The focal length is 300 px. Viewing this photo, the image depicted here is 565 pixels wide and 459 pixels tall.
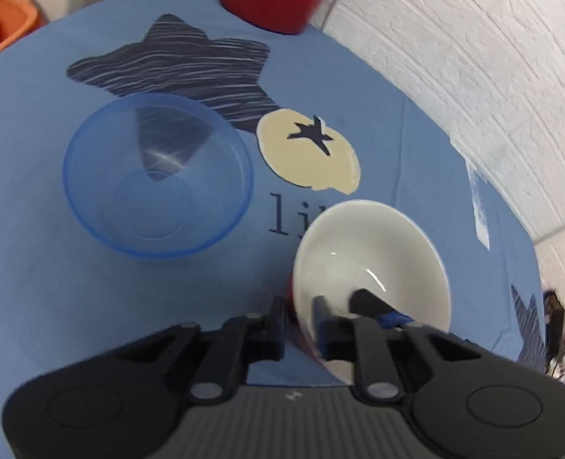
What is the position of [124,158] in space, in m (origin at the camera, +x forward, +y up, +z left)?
(0.175, 0.047, 0.105)

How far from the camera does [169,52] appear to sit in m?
0.24

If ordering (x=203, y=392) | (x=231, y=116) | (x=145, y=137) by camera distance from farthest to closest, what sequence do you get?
(x=231, y=116)
(x=145, y=137)
(x=203, y=392)

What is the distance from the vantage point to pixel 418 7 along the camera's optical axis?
1.069 ft

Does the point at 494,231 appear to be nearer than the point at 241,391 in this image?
No

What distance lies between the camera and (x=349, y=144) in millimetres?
295

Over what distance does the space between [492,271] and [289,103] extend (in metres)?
0.35

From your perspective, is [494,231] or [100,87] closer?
[100,87]

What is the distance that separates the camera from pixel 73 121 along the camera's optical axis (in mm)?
168

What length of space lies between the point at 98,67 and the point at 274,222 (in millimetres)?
204

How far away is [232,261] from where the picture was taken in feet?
0.61

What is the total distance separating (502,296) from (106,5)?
641 mm

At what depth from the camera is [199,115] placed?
0.17 meters

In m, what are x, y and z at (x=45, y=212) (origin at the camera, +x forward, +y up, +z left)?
(0.139, 0.010, 0.143)

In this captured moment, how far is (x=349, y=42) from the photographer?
0.42 m

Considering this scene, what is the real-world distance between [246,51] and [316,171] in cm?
17.0

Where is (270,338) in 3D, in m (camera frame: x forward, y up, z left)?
(0.098, -0.037, 0.004)

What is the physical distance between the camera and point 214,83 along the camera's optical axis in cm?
24.6

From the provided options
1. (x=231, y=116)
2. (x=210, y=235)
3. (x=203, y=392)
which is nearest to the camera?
(x=203, y=392)

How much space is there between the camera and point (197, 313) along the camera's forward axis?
161 mm

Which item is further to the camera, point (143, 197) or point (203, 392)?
point (143, 197)

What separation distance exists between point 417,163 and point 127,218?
1.099 feet

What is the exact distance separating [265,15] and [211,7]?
0.07m
